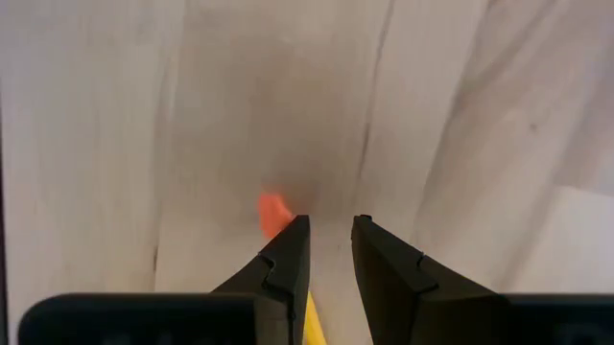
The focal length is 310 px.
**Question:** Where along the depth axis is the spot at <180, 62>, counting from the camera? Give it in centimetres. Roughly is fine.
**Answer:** Roughly 10 cm.

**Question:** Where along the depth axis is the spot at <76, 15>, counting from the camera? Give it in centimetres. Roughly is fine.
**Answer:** Roughly 10 cm.

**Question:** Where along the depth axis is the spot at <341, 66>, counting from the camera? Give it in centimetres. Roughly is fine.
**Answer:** Roughly 10 cm.

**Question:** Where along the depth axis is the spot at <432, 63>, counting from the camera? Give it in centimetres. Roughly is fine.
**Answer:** Roughly 10 cm.

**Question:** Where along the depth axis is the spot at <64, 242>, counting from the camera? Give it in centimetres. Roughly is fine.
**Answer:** Roughly 12 cm.

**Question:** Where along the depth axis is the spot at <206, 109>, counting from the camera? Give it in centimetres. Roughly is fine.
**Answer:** Roughly 10 cm.

